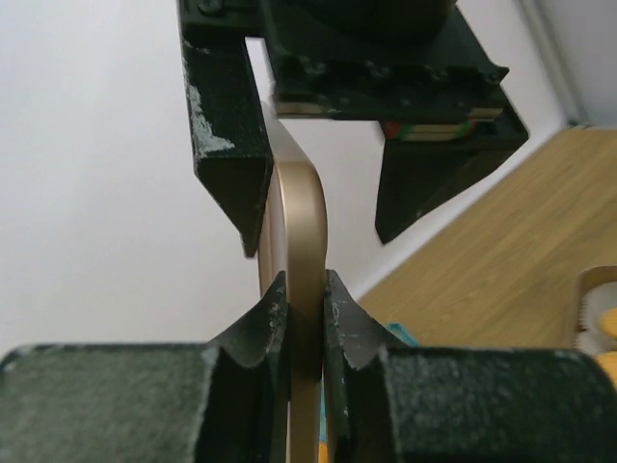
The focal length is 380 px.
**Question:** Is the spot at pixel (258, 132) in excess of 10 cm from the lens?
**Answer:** Yep

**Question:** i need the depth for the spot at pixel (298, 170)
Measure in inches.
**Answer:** 4.7 in

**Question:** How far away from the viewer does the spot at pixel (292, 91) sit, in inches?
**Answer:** 4.6 in

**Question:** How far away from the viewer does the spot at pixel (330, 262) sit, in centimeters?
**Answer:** 69.6 cm

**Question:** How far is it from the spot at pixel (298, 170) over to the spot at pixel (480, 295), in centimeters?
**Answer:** 48.9 cm

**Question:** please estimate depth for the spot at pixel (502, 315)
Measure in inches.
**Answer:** 18.9 in

